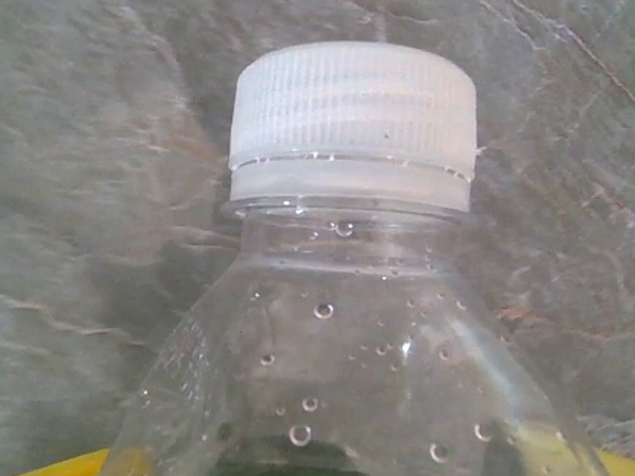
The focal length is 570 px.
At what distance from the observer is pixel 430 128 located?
86 millimetres

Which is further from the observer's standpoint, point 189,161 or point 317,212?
point 189,161

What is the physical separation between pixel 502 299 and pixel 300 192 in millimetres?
57

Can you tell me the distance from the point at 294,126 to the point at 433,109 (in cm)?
2.1

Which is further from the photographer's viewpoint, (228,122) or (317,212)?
(228,122)

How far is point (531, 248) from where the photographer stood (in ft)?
0.40

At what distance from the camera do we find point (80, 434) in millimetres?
100

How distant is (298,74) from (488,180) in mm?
53

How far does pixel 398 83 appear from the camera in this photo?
0.280ft

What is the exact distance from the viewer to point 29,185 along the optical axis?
10.2 cm

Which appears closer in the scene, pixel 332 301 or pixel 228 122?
pixel 332 301

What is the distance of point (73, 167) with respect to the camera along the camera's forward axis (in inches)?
4.09

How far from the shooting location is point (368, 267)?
0.267 ft

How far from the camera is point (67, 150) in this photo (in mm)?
104

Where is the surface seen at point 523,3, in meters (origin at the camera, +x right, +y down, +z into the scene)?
(0.045, -0.052, 0.127)

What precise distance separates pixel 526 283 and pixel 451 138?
0.154 ft

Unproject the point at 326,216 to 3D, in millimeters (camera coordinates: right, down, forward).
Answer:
(1, -3, 84)

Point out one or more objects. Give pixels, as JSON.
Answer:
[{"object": "clear green-labelled bottle", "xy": [345, 379]}]
